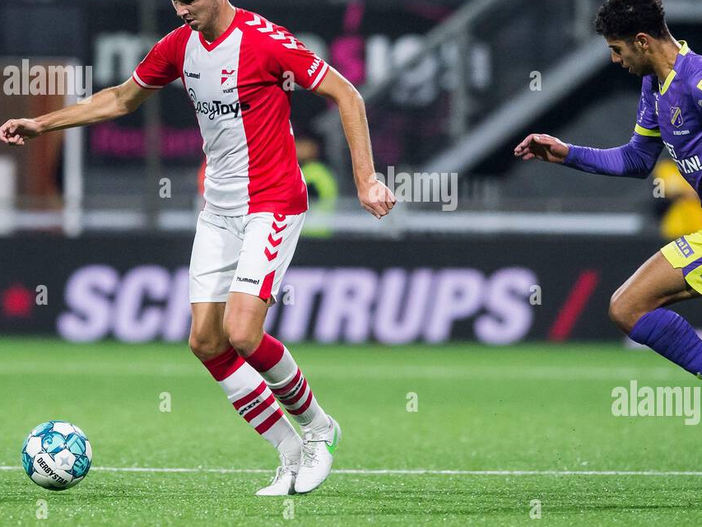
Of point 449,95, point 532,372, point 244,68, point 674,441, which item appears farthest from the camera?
point 449,95

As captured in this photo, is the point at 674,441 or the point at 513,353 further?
the point at 513,353

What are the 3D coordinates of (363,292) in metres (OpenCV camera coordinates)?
(0.11, 0.25, 14.91)

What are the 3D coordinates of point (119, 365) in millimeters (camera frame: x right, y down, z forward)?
(-1784, 784, 13366)

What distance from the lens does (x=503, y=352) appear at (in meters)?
14.4

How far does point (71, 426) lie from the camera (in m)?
7.26

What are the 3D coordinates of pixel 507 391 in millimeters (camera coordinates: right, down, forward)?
(1072, 877, 11771)

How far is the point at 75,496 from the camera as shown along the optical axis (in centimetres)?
709

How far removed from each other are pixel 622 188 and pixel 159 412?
6.76m

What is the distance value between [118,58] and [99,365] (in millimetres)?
5258

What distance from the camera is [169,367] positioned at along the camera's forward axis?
1327 centimetres

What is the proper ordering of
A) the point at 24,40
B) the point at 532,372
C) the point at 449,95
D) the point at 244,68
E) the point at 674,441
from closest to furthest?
the point at 244,68 → the point at 674,441 → the point at 532,372 → the point at 449,95 → the point at 24,40

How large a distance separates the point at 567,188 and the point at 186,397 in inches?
235

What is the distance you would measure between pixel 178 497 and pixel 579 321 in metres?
8.31

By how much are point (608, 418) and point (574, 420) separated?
0.25 meters

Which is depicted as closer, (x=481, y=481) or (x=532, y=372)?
(x=481, y=481)

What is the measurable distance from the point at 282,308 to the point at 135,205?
1851mm

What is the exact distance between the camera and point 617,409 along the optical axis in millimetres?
10820

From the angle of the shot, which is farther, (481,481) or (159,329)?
(159,329)

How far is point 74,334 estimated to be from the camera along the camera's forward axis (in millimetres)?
15074

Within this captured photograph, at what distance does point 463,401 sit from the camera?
11.2 meters

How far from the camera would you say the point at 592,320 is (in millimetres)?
14901

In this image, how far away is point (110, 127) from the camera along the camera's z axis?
17559 mm
